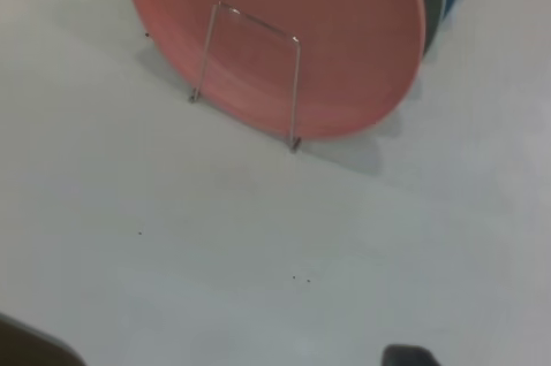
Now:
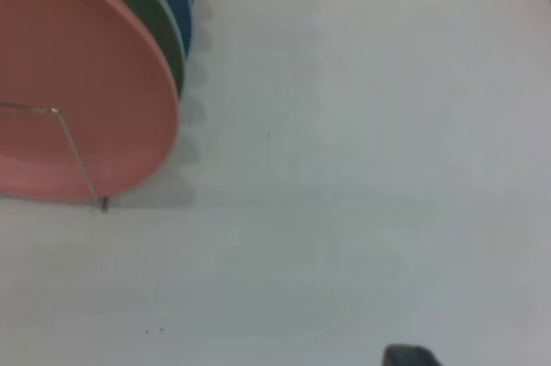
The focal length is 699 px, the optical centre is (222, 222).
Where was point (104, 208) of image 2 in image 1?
[293, 149]
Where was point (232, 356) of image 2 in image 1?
[366, 333]
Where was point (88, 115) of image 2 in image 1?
[321, 56]
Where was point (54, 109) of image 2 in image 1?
[295, 39]
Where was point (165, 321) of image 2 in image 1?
[314, 275]
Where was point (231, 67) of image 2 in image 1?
[466, 58]
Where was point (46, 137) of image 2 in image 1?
[271, 63]
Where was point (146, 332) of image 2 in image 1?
[293, 278]
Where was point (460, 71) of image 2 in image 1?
out of view
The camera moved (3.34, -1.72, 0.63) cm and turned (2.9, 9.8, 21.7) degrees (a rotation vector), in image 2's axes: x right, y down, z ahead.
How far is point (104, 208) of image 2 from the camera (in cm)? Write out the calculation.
Same point in image 1: (293, 149)
Lens distortion: small
Without the rotation = (293, 149) rotated by (-2.9, -9.8, -21.7) degrees = (151, 185)
Disparity in x = 151 - 104 = 47 px
Pixels from centre = 151 - 222 = -71 px
Depth = (focal length × move right - pixels from centre × move ahead) / disparity = (699 × 3.34 - (-71) × 0.63) / 47 = (2334.66 - (-44.73)) / 47 = 2379.39 / 47 = 50.6 cm
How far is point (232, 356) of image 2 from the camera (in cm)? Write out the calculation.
Same point in image 1: (366, 333)
Lens distortion: small
Without the rotation = (366, 333) rotated by (-2.9, -9.8, -21.7) degrees = (284, 327)
Disparity in x = 284 - 232 = 52 px
Pixels from centre = 284 - 222 = 62 px
Depth = (focal length × move right - pixels from centre × move ahead) / disparity = (699 × 3.34 - 62 × 0.63) / 52 = (2334.66 - 39.06) / 52 = 2295.6 / 52 = 44.1 cm
